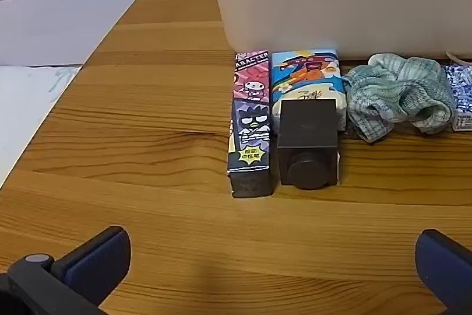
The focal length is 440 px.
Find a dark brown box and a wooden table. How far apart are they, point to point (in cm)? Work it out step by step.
Dark brown box: pixel (307, 150), depth ≈ 23.1 cm
Wooden table: pixel (391, 214), depth ≈ 23.2 cm
Offset in the image plane ≈ 5.9 cm
Depth offset = 23.2 - 23.1 = 0.1 cm
Straight-line distance = sqrt(offset in the image plane^2 + depth offset^2) = sqrt(5.9^2 + 0.1^2) = 5.9 cm
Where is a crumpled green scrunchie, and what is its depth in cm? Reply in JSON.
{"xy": [397, 97], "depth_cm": 23.3}
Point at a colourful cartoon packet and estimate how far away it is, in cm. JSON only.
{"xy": [306, 77], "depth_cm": 28.8}
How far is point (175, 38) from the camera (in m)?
0.389
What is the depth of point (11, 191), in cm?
26.5
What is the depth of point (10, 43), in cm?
83.0
